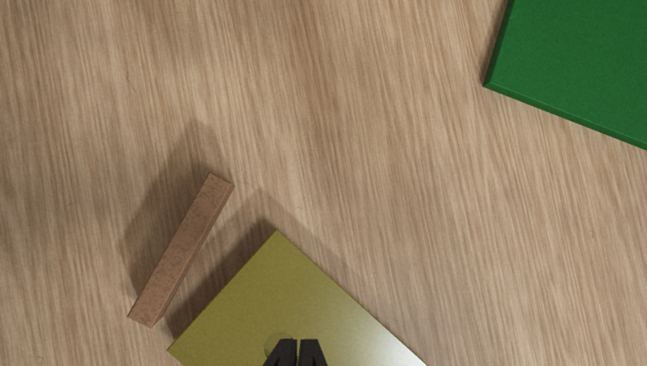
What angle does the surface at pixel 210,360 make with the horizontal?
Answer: 0°
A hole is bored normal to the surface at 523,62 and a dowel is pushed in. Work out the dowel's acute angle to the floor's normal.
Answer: 0°
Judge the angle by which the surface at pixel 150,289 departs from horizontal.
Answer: 0°
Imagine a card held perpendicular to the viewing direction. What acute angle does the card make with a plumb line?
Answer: 81°
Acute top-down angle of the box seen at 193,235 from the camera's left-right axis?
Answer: 62°
